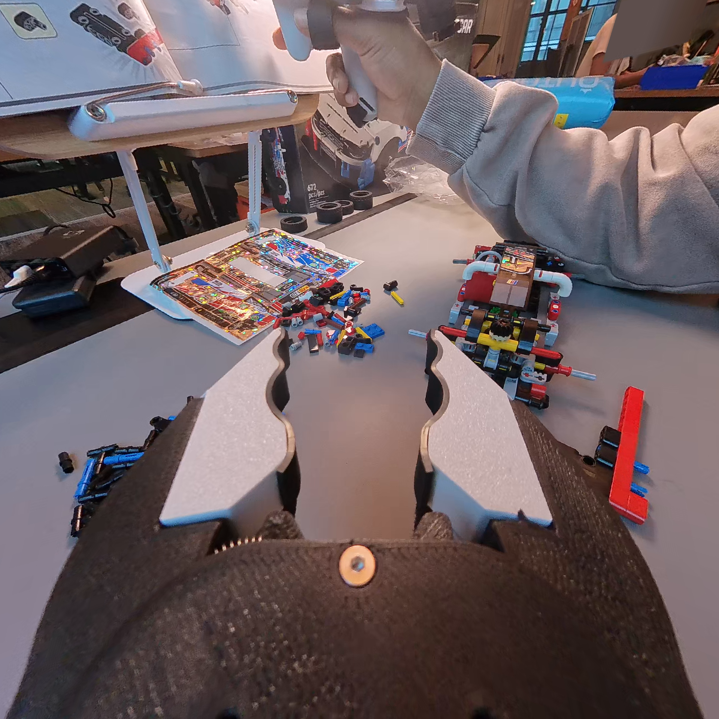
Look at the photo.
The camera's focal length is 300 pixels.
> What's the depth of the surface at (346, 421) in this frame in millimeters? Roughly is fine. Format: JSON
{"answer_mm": 211}
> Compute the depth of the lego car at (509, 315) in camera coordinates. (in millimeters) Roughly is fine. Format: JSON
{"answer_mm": 201}
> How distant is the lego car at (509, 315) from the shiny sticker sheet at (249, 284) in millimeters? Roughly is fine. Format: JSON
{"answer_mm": 280}
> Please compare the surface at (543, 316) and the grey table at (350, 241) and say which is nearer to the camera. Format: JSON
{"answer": "surface at (543, 316)"}
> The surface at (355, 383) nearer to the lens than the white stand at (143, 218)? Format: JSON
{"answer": true}
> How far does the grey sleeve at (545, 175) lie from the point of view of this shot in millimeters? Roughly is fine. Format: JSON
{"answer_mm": 286}
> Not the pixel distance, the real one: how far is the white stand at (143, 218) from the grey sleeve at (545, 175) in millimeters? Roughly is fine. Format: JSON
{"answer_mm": 398}
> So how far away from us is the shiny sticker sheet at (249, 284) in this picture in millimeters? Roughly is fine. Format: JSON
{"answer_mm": 351}
